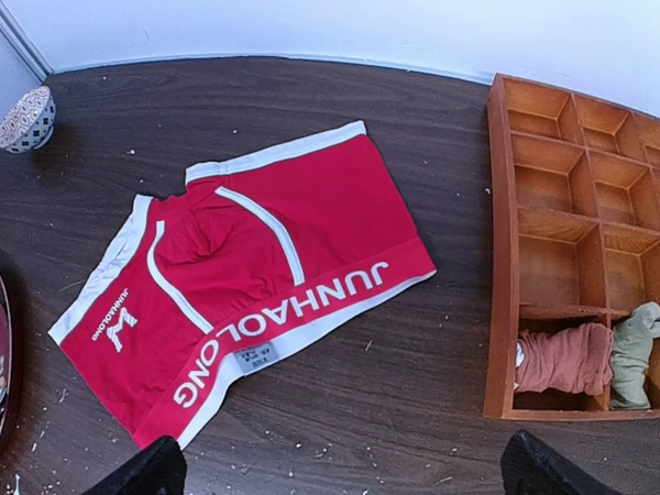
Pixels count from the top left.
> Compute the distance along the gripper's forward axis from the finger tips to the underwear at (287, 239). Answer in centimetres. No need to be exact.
25 centimetres.
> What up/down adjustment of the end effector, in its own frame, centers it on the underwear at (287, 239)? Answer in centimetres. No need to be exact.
Down 3 centimetres.
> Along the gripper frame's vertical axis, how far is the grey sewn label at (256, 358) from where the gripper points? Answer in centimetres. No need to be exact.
Down 10 centimetres.
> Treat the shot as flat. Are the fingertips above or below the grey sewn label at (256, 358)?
Below.
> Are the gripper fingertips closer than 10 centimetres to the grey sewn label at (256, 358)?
No.
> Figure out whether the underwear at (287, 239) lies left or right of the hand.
Left.
